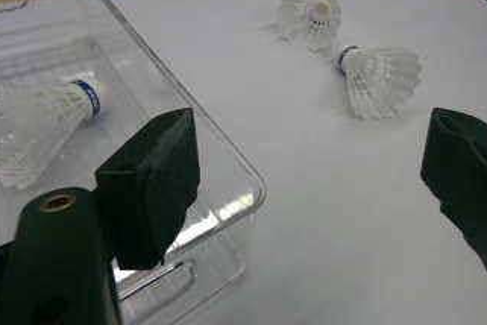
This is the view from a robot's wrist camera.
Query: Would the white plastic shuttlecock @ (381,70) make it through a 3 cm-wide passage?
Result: no
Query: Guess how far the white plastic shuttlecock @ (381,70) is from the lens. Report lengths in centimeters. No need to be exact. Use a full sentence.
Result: The white plastic shuttlecock @ (381,70) is at a depth of 28 cm.
